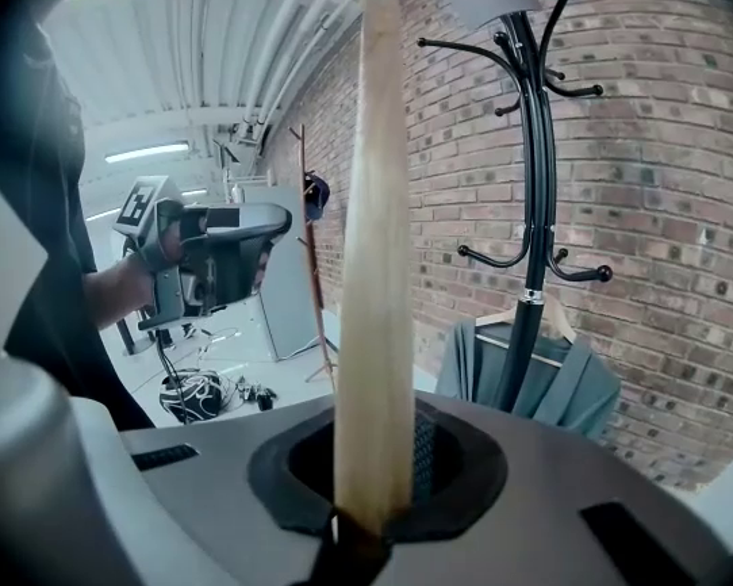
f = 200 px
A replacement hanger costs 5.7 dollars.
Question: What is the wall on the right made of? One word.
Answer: Brick

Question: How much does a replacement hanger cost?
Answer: 5.7 dollars

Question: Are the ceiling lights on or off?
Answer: On

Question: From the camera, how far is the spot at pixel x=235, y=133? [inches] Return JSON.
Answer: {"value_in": 95.1}

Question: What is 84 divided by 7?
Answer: 12

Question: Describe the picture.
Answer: A fisheye view of a room with a brick wall, a black coat stand, a teal garment on a hanger, and a person at the left holding a handheld device with a square black-and-white marker.

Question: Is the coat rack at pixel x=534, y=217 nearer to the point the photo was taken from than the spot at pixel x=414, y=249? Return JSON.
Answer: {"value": true}

